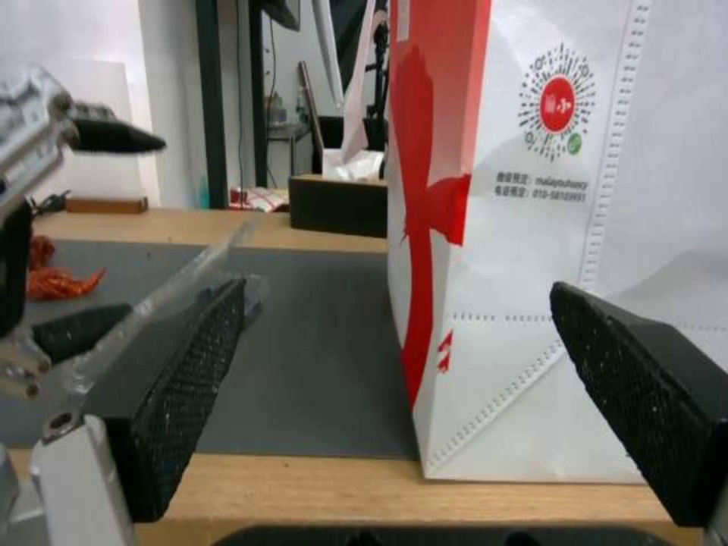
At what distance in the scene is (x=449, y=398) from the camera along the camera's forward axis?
0.754ft

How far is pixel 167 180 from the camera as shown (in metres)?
0.87

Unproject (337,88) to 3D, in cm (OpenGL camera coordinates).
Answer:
(-9.2, 48.0, -126.7)

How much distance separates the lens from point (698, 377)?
74mm

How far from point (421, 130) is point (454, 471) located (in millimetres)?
173

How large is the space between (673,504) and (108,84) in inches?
36.12

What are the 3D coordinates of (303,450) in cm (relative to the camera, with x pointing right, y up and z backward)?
(-4.6, -9.9, -27.5)

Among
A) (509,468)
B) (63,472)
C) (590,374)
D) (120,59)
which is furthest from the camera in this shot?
(120,59)

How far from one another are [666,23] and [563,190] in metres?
0.08

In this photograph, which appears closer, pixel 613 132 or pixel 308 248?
pixel 613 132

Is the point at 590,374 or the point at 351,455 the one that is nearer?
the point at 590,374

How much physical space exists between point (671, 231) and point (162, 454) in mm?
261

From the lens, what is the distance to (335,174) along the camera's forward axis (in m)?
0.76

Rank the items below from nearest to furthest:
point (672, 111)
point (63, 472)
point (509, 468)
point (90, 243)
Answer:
1. point (63, 472)
2. point (672, 111)
3. point (509, 468)
4. point (90, 243)

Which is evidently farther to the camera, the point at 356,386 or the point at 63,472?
the point at 356,386

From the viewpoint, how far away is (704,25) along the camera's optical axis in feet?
0.61

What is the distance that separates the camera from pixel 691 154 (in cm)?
20.0

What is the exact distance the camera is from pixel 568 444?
24.0cm

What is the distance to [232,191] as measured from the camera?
1.15 meters

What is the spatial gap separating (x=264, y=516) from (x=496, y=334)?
167 millimetres

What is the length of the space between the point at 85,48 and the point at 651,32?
0.95 m

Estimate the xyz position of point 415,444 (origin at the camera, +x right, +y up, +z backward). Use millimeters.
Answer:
(39, -98, -282)

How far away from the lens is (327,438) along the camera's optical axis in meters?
0.29
